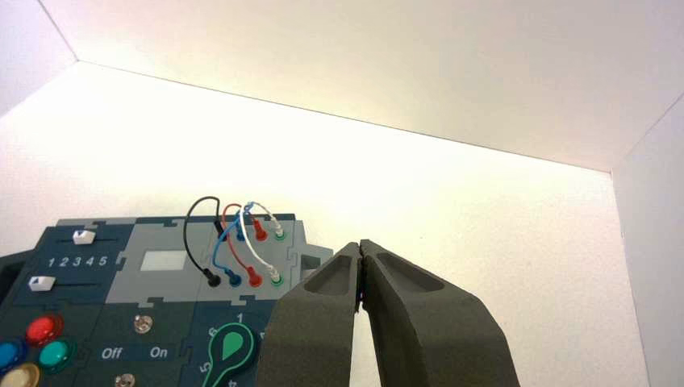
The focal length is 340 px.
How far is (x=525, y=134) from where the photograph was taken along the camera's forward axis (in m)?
0.557

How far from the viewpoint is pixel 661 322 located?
1.276 feet

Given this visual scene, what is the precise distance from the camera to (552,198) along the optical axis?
52.9 centimetres

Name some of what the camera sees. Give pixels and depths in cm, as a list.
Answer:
- top switch [143, 325]: 34.6 cm

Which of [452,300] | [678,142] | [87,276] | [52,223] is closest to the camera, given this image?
[452,300]

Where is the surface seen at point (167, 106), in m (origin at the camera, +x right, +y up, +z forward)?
(-0.331, 0.173, 0.666)

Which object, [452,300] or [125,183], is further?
[125,183]

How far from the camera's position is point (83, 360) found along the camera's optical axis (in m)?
0.327

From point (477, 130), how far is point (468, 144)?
33mm

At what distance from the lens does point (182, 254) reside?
39.6cm

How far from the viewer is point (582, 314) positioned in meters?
0.422

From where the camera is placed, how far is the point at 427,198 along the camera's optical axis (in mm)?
529

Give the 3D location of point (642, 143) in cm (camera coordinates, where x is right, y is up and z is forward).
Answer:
(44.9, 7.7, 49.9)

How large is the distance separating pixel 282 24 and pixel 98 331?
1.587ft

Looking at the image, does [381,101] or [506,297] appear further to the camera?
[381,101]

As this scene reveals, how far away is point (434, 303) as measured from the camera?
0.083m

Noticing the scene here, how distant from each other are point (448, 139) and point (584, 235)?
25.4 cm

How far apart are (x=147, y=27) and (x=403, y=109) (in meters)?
0.499
